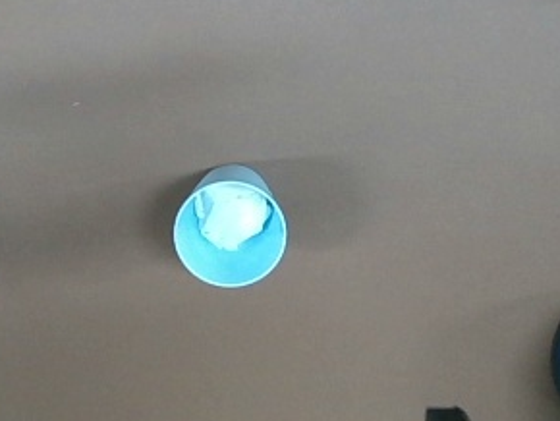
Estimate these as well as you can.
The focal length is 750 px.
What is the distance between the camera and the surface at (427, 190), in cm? 59.0 cm
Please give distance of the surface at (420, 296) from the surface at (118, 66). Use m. 0.302 m
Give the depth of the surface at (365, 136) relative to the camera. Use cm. 57.5 cm
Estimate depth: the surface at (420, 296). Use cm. 62.0 cm
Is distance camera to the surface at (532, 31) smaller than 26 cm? no
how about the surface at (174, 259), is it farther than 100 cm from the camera no
